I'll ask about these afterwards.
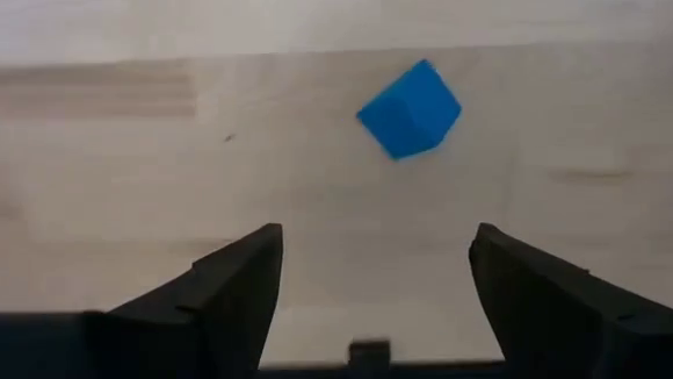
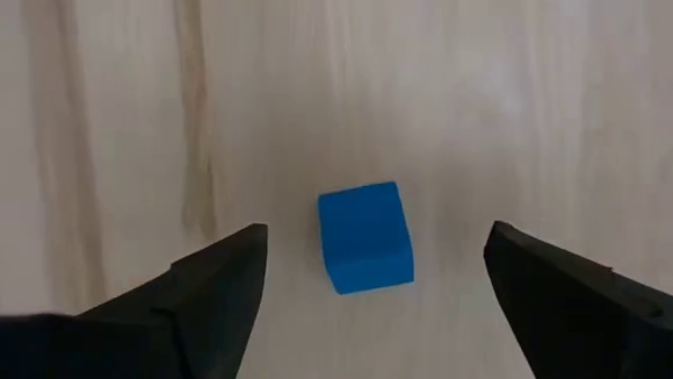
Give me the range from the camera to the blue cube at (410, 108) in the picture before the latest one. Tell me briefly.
Roughly 6.7 in.
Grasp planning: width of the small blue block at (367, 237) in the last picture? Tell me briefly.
About 1.2 in, judging by the image.
